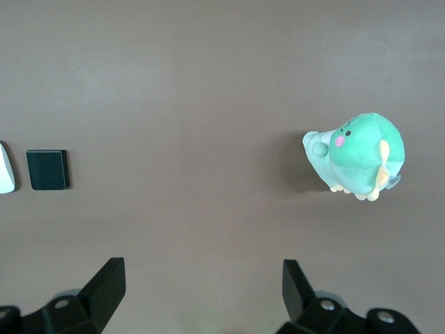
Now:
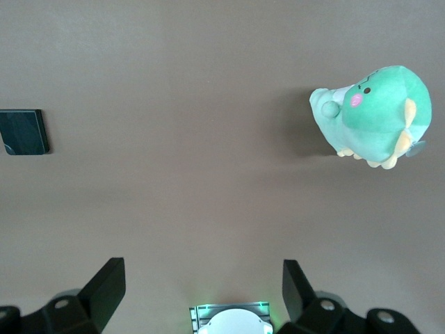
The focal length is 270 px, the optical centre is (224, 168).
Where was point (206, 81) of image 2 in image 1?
[211, 126]
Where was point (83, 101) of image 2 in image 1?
[103, 142]
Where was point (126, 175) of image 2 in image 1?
[137, 209]
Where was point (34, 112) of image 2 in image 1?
[60, 152]
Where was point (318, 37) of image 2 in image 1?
[307, 89]
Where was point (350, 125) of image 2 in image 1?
[336, 162]
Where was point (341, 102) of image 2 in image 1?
[328, 143]
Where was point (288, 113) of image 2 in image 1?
[284, 153]
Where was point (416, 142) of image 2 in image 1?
[394, 176]
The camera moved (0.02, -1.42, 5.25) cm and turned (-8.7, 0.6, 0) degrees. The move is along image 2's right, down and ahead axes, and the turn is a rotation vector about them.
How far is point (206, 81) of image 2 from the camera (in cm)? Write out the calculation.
Match in image 1: (211, 126)
Lens distortion: small
Corrected for the turn = (211, 126) rotated by (8.7, -0.6, 0) degrees = (208, 83)
Disparity in x = 208 - 206 = 2 px, too small to triangulate
Depth by eye ≈ 47.9 cm
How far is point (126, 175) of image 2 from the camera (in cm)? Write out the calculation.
Match in image 1: (137, 209)
Lens distortion: small
Corrected for the turn = (137, 209) rotated by (8.7, -0.6, 0) degrees = (135, 168)
Disparity in x = 135 - 126 = 9 px, too small to triangulate
Depth by eye ≈ 53.7 cm
